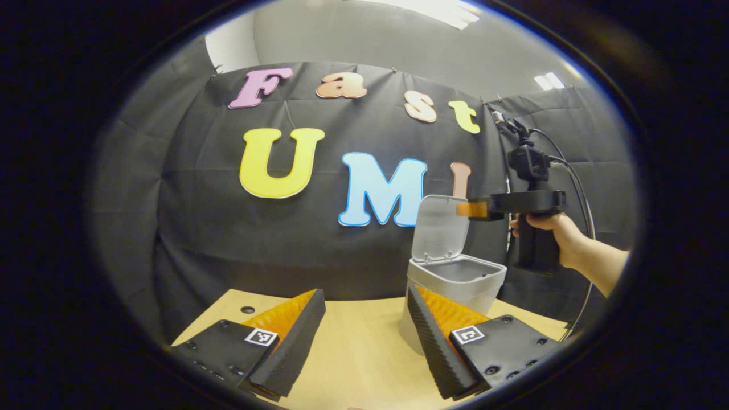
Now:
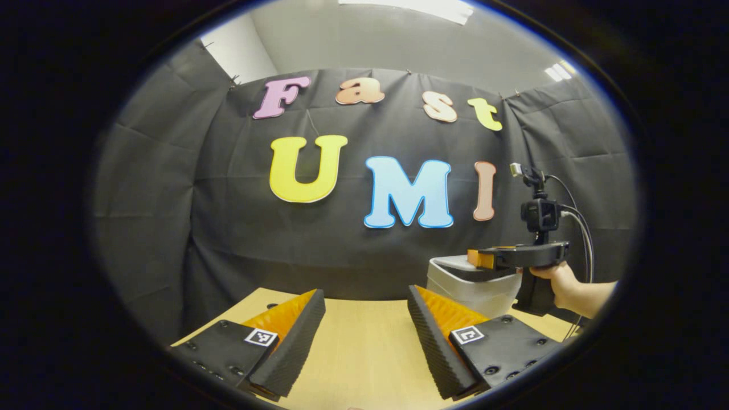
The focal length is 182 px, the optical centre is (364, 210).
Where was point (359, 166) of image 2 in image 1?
[335, 161]
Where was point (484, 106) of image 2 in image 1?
[465, 108]
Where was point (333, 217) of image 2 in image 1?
[306, 214]
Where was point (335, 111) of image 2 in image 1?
[314, 104]
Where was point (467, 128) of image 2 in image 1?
[446, 130]
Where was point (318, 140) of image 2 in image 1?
[293, 132]
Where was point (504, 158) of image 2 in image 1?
[480, 161]
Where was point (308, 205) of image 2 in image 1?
[280, 201]
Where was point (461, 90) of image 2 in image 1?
[443, 91]
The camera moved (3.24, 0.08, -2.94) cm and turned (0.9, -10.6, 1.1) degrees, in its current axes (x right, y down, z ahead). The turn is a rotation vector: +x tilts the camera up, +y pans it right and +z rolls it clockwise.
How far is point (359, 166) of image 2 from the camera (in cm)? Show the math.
Match in image 1: (335, 161)
Lens distortion: too large to triangulate
Depth by eye ≈ 77.3 cm
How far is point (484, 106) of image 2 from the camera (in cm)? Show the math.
Match in image 1: (465, 108)
Lens distortion: too large to triangulate
Depth by eye ≈ 87.8 cm
